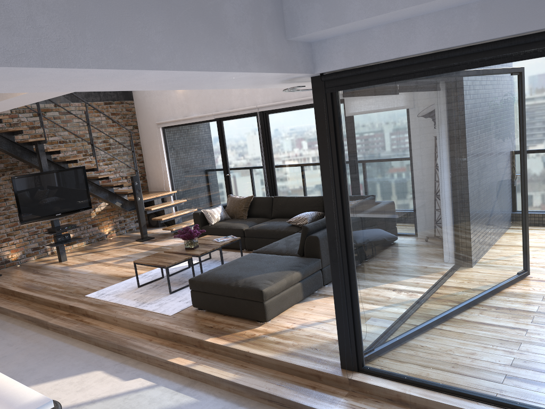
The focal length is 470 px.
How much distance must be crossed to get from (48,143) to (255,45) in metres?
7.16

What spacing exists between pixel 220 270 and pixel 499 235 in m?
2.97

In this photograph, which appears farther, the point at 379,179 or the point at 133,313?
the point at 133,313

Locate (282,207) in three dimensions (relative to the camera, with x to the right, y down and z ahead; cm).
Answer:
(15, -7, 733)

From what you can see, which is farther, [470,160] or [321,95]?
[321,95]

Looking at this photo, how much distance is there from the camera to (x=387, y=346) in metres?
3.18

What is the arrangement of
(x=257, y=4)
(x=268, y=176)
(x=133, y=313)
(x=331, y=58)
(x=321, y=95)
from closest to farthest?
1. (x=257, y=4)
2. (x=331, y=58)
3. (x=321, y=95)
4. (x=133, y=313)
5. (x=268, y=176)

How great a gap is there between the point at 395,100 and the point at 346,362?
6.02ft

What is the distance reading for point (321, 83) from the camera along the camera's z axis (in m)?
3.02

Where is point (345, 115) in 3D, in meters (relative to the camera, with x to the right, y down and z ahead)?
(0.46, -0.61, 3.01)

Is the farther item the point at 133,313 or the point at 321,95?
the point at 133,313

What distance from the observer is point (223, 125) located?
855 cm

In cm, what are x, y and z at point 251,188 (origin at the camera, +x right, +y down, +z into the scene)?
(-38, -41, 846)

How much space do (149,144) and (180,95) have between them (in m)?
1.42

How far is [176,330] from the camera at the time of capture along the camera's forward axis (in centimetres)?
445

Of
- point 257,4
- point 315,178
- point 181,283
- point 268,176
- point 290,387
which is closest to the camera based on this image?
point 257,4

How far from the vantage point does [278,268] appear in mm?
4720

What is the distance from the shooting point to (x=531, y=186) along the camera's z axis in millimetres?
2441

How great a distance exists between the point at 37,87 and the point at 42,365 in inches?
135

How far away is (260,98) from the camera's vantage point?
7806mm

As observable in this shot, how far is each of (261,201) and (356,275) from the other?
14.9 feet

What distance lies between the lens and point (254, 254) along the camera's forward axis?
5.41 meters

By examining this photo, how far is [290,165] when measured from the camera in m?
7.82
